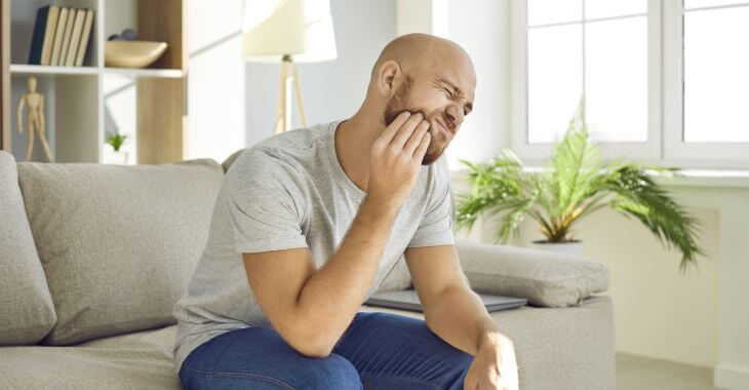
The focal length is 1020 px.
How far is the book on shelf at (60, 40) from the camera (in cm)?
349.6
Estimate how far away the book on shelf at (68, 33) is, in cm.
350.8
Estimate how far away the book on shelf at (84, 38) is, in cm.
353.3
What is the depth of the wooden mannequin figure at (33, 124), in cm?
355.5
